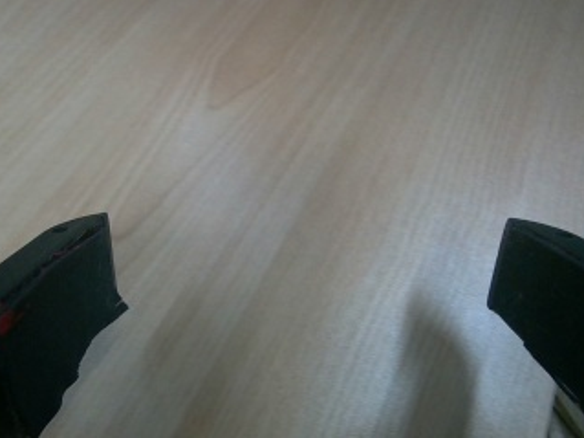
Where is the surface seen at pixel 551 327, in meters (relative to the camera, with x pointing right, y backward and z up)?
(0.049, -0.078, -0.020)

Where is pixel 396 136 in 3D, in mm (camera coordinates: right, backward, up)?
(36, -140, 28)

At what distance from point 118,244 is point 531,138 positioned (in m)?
0.142

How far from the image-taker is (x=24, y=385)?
60 mm

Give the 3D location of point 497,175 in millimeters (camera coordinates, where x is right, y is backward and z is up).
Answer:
(67, -134, 14)

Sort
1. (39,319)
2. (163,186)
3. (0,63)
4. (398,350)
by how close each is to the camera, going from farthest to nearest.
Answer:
(0,63) > (163,186) > (398,350) > (39,319)

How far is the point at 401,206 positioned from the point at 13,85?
0.503 feet

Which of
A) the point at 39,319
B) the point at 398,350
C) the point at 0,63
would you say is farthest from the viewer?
the point at 0,63

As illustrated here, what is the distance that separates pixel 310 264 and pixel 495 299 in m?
0.048

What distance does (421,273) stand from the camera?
117 mm

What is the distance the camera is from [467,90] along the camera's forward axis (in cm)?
15.1

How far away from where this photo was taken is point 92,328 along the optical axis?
8.1cm

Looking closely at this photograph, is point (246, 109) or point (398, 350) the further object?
point (246, 109)

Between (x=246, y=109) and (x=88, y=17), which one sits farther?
(x=88, y=17)

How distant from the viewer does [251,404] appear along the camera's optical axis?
100mm

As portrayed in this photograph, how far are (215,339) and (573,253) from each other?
0.271ft

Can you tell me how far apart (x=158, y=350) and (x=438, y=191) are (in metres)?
0.097

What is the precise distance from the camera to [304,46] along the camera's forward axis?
16.0 cm

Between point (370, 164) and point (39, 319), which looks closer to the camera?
point (39, 319)

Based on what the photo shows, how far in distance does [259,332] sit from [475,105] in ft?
0.364

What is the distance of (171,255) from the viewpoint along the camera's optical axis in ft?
0.385

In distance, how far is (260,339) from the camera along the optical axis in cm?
10.7

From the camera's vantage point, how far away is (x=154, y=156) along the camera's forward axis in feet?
0.439
